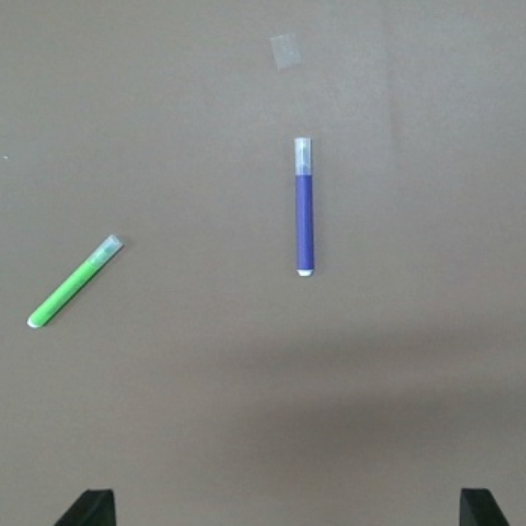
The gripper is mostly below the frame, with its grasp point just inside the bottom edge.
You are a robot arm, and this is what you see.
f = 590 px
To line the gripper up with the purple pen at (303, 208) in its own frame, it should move 1 centimetre to the left and 10 centimetres up.
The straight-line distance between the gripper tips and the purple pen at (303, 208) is 42 centimetres.
